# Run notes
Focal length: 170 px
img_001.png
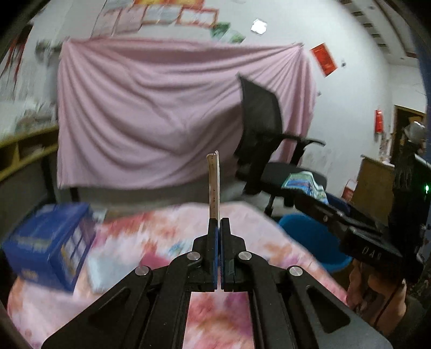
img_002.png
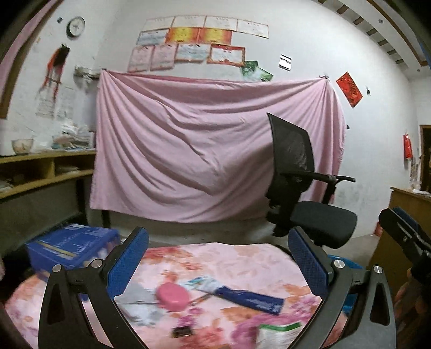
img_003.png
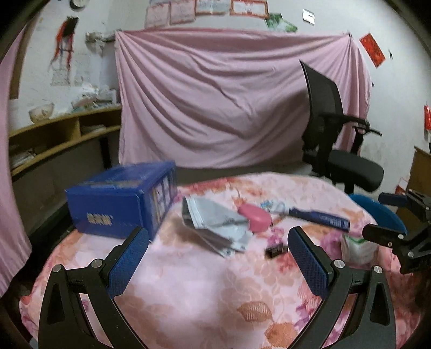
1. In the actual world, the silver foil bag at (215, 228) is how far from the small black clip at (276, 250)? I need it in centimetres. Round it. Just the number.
8
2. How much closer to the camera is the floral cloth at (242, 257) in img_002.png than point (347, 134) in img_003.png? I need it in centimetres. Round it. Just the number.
60
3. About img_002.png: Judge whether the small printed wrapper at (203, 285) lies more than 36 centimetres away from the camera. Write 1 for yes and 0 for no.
0
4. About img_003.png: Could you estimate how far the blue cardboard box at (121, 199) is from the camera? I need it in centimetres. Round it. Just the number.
17
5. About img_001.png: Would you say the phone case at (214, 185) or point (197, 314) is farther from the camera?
point (197, 314)
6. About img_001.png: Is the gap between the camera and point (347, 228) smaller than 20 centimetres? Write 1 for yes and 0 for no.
1
